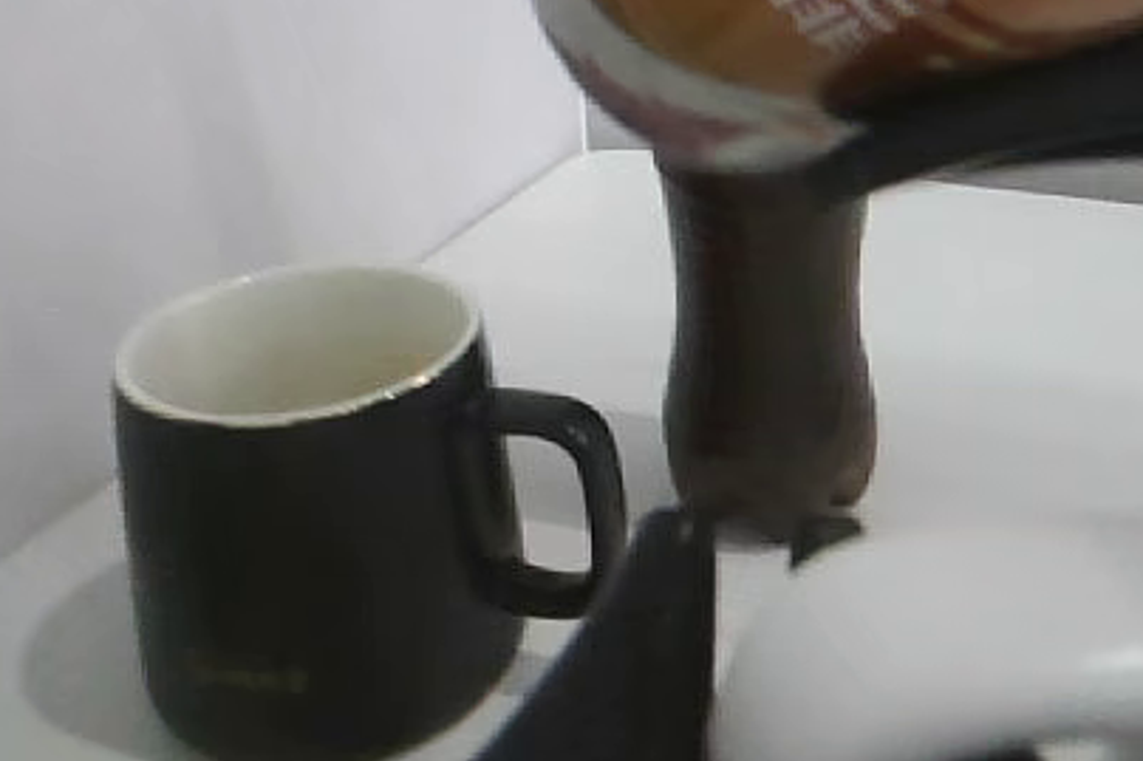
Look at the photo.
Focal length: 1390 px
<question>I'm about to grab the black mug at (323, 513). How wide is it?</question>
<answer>10.8 cm</answer>
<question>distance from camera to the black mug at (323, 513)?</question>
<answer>29.1 cm</answer>
